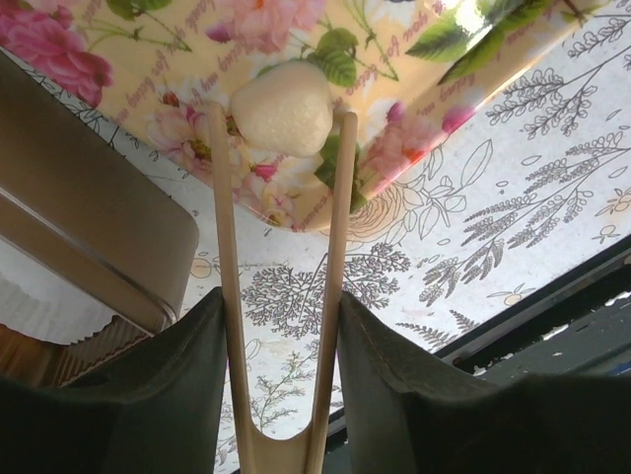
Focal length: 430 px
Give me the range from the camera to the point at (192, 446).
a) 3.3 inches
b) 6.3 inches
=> a
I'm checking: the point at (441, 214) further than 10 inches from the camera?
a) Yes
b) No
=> b
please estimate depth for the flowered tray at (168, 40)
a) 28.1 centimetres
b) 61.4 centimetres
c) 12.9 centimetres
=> c
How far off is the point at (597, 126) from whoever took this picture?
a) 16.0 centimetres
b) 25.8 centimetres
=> a
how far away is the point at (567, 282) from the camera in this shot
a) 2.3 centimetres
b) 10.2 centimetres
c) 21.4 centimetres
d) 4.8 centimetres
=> c
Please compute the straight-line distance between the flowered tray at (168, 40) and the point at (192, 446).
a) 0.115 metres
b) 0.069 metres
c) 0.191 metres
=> a
